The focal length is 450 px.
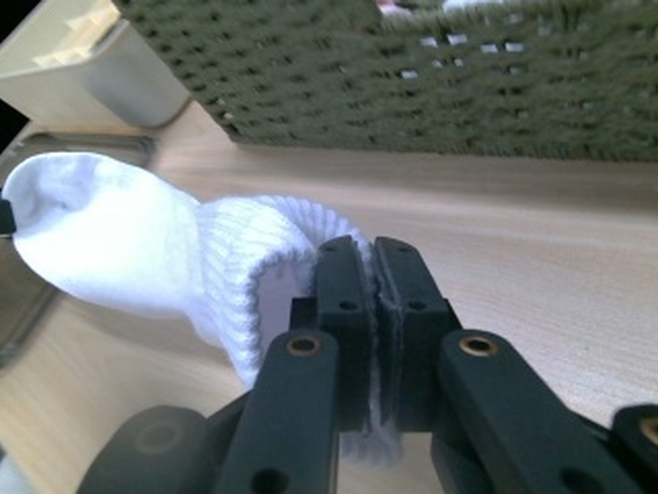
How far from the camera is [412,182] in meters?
0.214

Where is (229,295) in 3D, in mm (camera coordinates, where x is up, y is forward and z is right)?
(-13, 116, -26)

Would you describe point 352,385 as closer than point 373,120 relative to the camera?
Yes

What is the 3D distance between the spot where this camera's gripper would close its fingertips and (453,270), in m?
0.080

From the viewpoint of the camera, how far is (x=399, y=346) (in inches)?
3.13

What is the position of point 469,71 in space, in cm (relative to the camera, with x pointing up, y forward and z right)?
(6.5, 16.6, 5.2)

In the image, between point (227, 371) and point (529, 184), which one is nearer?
point (529, 184)

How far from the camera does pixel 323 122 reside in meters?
0.236

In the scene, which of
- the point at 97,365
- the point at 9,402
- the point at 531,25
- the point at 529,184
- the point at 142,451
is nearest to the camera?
the point at 142,451

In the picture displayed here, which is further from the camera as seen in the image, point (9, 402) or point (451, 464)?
point (9, 402)

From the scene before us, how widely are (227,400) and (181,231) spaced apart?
0.078m

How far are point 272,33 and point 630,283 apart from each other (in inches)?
6.73

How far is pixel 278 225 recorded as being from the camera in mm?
120

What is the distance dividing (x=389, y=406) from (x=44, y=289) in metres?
0.322

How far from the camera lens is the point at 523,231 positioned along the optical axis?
175 millimetres

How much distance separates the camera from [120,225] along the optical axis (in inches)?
8.68

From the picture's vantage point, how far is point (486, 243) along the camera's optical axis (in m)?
0.180

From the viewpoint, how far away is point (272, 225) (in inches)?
4.80

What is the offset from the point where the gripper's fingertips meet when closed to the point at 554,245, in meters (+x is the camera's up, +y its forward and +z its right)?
(0.007, 0.054, 0.076)

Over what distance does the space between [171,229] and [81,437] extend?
127 millimetres

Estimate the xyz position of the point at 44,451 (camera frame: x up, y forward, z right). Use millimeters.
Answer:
(-110, 237, -153)

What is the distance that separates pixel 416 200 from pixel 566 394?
10.1cm

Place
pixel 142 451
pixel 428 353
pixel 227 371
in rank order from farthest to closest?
pixel 227 371 → pixel 428 353 → pixel 142 451

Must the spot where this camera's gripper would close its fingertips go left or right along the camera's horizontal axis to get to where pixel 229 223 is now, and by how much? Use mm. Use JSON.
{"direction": "left", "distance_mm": 38}

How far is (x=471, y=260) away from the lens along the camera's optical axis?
0.587ft

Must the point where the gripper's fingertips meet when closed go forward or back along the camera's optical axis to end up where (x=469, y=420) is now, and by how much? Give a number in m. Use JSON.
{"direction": "back", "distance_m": 0.052}

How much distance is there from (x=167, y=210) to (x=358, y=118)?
0.101m
